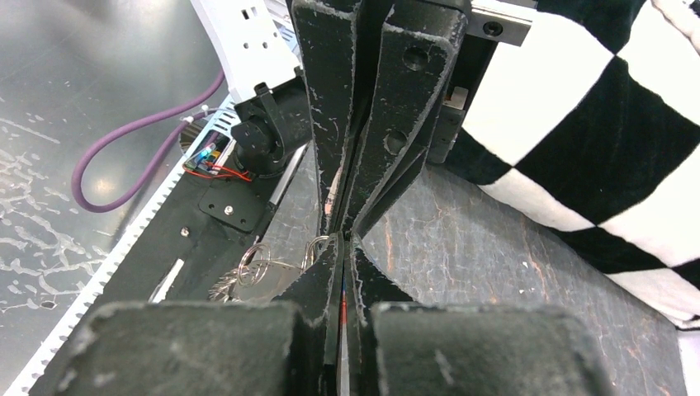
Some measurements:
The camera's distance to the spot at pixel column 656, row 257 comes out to 506 millimeters.
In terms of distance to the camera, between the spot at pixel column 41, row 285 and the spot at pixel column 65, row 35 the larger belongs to the spot at pixel column 65, row 35.
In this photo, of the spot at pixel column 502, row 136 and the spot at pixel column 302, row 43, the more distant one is the spot at pixel column 502, row 136.
